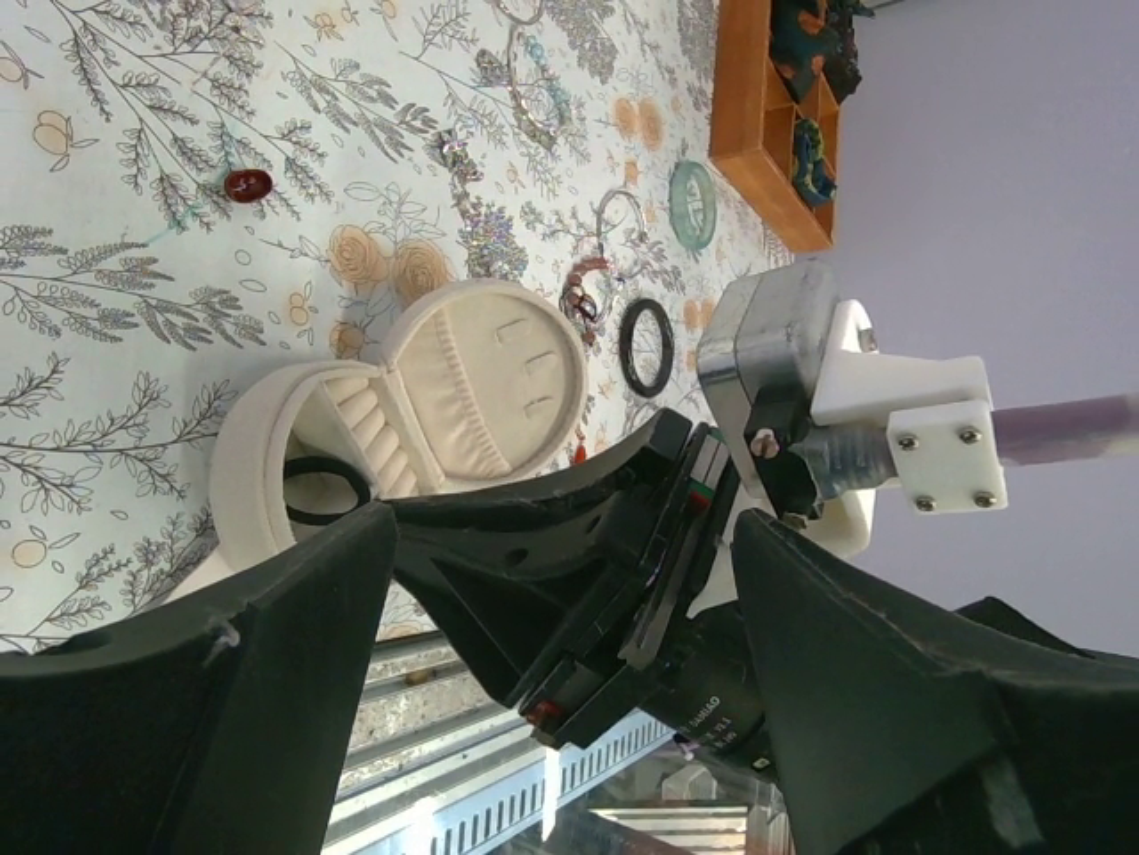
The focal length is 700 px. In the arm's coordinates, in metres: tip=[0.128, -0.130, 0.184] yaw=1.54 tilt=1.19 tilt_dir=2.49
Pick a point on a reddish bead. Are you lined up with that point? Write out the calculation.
Reddish bead: at (246, 186)
Going straight down, the gripper lands at: (157, 480)
Offset right in the picture ≈ 0.030 m
Offset up in the picture ≈ 0.113 m
Picture right, in the arm's axes = (cos(yaw), sin(yaw)) = (cos(1.54), sin(1.54)) = (0.031, 1.000)
Picture up, in the arm's axes = (-sin(yaw), cos(yaw)) = (-1.000, 0.031)
Move = offset right × picture right + offset up × picture up = 0.030 × (0.031, 1.000) + 0.113 × (-1.000, 0.031) = (-0.112, 0.034) m
New position = tip + move = (0.128, -0.130) + (-0.112, 0.034) = (0.016, -0.096) m
Distance to move = √((-0.112)² + 0.034²) = 0.117 m
Lined up (within 0.02 m)? 0.117 ≥ 0.02, so no
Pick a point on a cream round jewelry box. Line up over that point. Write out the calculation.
Cream round jewelry box: at (472, 399)
Going straight down, the gripper lands at: (157, 480)
Offset right in the picture ≈ 0.122 m
Offset up in the picture ≈ 0.032 m
Picture right, in the arm's axes = (cos(yaw), sin(yaw)) = (cos(1.54), sin(1.54)) = (0.031, 1.000)
Picture up, in the arm's axes = (-sin(yaw), cos(yaw)) = (-1.000, 0.031)
Move = offset right × picture right + offset up × picture up = 0.122 × (0.031, 1.000) + 0.032 × (-1.000, 0.031) = (-0.028, 0.123) m
New position = tip + move = (0.128, -0.130) + (-0.028, 0.123) = (0.100, -0.007) m
Distance to move = √((-0.028)² + 0.123²) = 0.126 m
Lined up before the move (within 0.02 m)? 0.126 ≥ 0.02, so no
